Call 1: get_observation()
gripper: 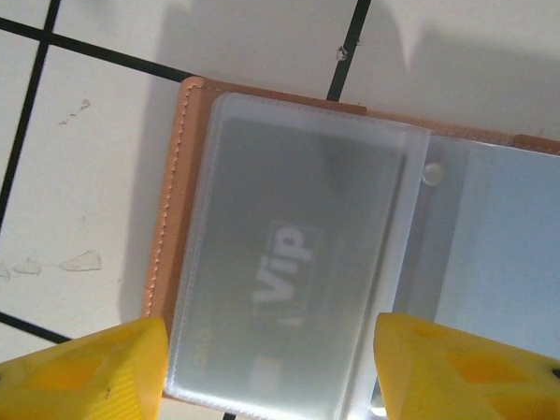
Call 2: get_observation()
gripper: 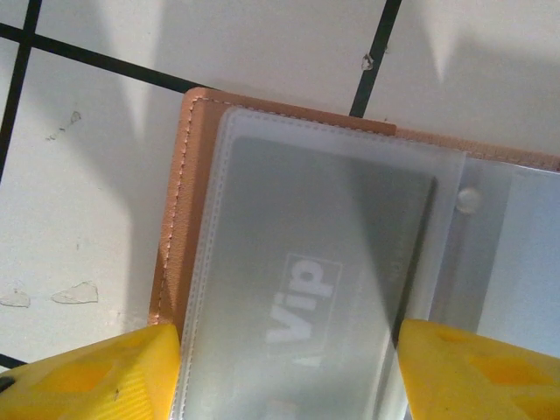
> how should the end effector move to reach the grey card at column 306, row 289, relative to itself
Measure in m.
0.005 m right, then 0.012 m up, then 0.007 m forward.
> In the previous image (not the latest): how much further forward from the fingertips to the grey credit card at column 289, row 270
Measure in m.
Approximately 0.023 m.
